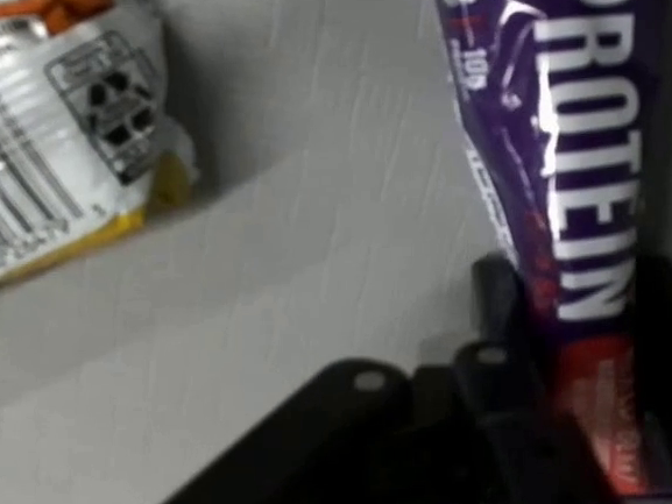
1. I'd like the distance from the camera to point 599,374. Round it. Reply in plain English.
Seen from the camera, point 599,374 lies at a depth of 14cm.
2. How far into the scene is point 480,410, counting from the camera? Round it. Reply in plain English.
The z-distance from the camera to point 480,410 is 11cm.
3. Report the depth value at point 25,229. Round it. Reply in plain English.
The distance from the camera to point 25,229 is 14cm.
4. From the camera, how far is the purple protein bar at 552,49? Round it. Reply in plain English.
The purple protein bar at 552,49 has a depth from the camera of 12cm.
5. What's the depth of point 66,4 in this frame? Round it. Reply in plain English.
From where the picture was taken, point 66,4 is about 14cm away.
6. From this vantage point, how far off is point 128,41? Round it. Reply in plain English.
The z-distance from the camera to point 128,41 is 14cm.
